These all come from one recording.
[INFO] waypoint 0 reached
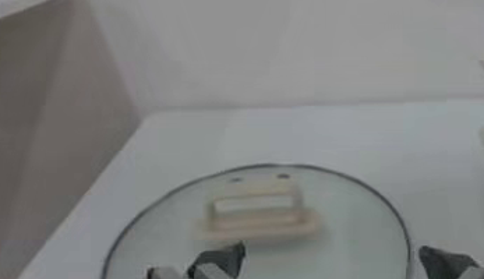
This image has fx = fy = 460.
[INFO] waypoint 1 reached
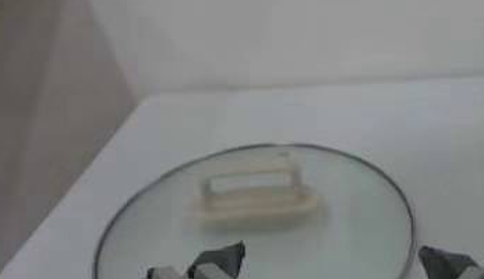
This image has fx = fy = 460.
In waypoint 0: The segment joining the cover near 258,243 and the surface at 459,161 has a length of 26 cm.
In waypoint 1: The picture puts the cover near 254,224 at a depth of 42 cm.
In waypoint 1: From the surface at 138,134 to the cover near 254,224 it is 26 cm.
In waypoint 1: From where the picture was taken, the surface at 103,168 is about 56 cm away.
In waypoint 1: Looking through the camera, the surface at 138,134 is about 62 cm away.
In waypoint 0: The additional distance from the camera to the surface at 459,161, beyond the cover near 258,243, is 7 cm.
